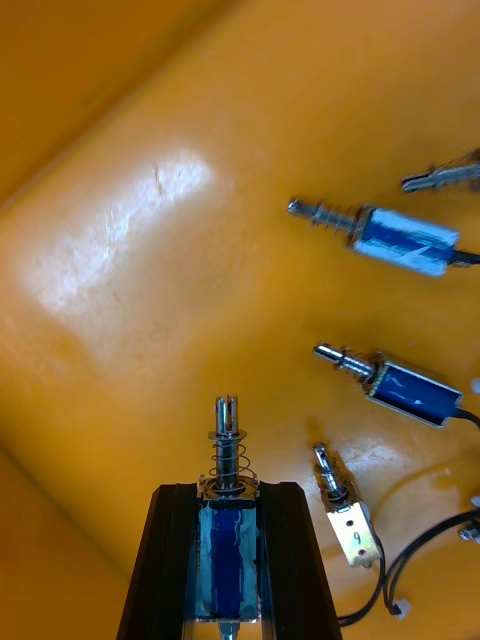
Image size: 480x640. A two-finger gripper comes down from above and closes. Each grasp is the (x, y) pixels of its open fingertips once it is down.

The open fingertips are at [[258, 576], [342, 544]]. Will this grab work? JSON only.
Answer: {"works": false, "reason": "finger_hits_object"}

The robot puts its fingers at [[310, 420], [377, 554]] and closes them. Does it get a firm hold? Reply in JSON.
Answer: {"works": false, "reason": "blocked"}

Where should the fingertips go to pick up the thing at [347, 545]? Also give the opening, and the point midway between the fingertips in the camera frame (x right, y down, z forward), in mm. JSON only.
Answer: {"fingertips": [[297, 506], [384, 478]], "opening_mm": 37, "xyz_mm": [44, 74, 158]}

